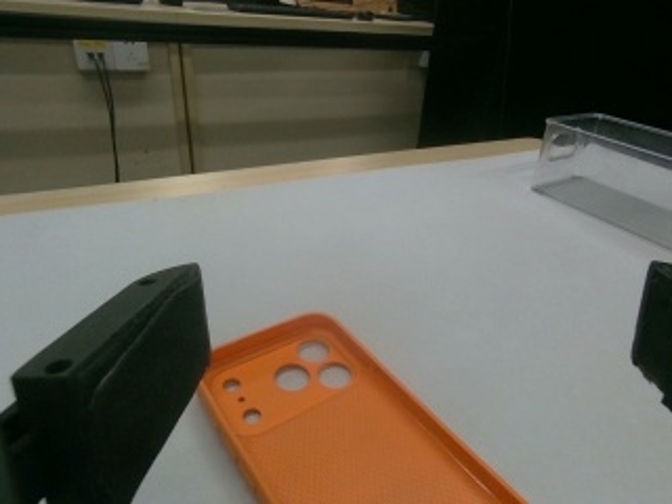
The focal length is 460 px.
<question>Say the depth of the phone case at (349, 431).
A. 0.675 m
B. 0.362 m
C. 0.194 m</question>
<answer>C</answer>
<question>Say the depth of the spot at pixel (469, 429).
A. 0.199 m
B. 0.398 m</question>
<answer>A</answer>
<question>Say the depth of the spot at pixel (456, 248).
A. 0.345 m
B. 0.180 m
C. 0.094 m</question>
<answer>A</answer>
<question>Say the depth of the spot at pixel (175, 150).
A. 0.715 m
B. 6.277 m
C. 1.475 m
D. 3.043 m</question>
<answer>C</answer>
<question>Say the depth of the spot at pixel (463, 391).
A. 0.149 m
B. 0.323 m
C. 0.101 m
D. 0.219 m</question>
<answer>D</answer>
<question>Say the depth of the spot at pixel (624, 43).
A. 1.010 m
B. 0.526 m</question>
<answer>A</answer>
